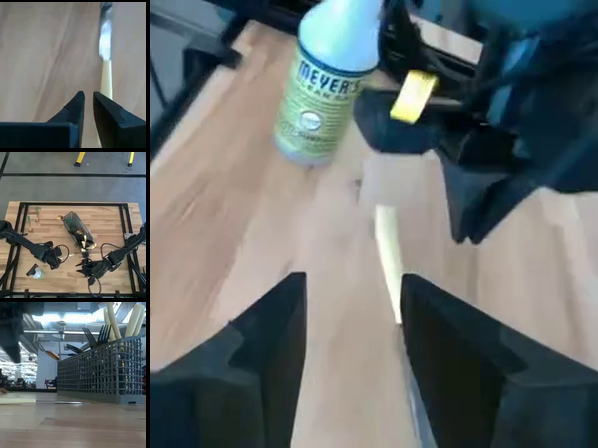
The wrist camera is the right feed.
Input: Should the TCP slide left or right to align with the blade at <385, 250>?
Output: Easy: right.
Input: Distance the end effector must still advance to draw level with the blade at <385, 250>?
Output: About 22.8 cm.
